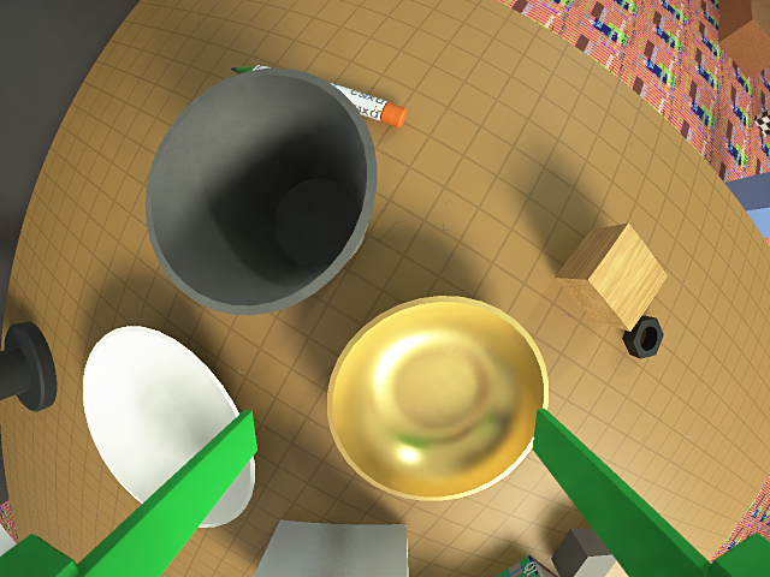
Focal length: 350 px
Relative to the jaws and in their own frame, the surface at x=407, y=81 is 8 millimetres to the right, 180 millimetres up and 89 millimetres forward.
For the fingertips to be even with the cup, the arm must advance 63 millimetres.
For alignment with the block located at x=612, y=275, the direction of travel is right.
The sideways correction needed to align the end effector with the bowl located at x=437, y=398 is 26 millimetres to the right.
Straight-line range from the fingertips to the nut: 197 millimetres.
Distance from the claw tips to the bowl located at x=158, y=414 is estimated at 202 millimetres.
